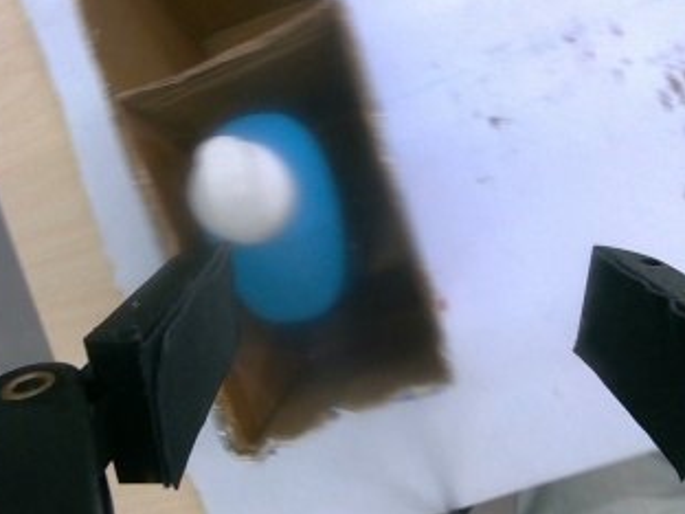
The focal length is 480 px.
> what is distance of the surface at (20, 113) to the camera
Report lengths in centimeters.
39.4 cm
> Compute the depth of the surface at (545, 473) in camera coordinates. Report lengths in centimeters.
33.3 cm
> What's the z-distance of the surface at (578, 308) from the camera in centimeters?
32.7 cm
> Taking depth into account, what's the distance between the surface at (319, 93) and the surface at (470, 95) in centimeters?
14.2 cm
> As seen in the photo, which lies farther from the camera: the surface at (394, 53) or the surface at (319, 93)?
the surface at (394, 53)
